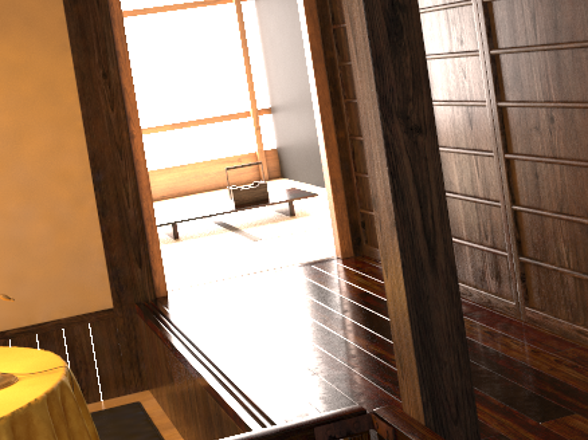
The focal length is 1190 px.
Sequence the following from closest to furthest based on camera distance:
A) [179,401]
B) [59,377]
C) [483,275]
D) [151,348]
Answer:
[59,377] < [483,275] < [179,401] < [151,348]

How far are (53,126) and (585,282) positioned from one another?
2.87 m

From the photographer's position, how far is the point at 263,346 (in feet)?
15.4

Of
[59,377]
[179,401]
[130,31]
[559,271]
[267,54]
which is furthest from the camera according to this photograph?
[130,31]

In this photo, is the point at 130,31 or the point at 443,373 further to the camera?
the point at 130,31

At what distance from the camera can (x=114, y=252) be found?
5899mm

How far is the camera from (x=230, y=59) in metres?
14.6

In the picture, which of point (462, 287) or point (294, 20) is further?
point (294, 20)

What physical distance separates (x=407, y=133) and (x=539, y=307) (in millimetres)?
2370

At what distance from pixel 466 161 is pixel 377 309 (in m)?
0.75

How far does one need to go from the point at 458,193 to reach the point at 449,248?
270 cm

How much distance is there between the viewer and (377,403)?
3.76m

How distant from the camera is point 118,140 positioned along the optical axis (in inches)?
230

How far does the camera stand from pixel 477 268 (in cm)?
480

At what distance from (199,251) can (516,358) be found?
11.5ft

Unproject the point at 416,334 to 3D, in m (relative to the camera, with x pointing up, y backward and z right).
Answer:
(-0.21, -2.16, 0.22)

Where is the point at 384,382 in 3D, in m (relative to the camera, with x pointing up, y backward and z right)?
(-0.53, -3.96, 0.30)

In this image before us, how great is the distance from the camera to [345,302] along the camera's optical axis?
522cm

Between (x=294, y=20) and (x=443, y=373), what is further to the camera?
(x=294, y=20)

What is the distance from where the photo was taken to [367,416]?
6.86 ft

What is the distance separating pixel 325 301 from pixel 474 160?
3.52 feet

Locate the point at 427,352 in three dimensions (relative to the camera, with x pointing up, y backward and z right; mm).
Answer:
(-238, -2165, 242)

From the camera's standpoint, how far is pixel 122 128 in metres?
5.85
